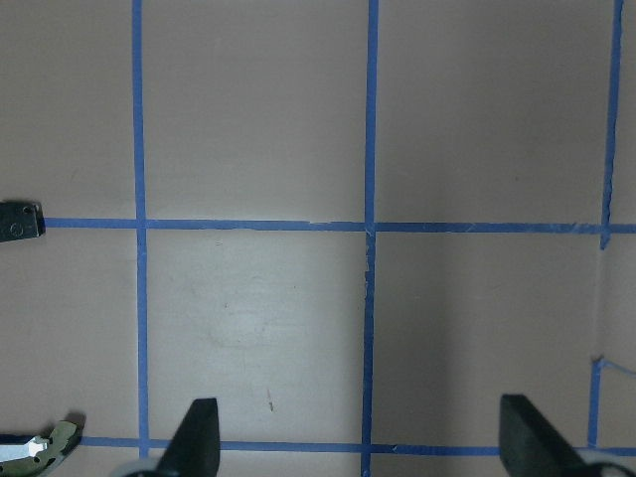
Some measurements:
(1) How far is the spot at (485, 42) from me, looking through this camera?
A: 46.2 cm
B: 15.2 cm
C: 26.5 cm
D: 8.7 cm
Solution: A
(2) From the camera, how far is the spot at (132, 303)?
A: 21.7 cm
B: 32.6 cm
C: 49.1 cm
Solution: C
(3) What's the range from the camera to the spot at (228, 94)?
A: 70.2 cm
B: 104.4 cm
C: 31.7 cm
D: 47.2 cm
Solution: D
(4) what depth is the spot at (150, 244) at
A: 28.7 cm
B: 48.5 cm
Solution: B
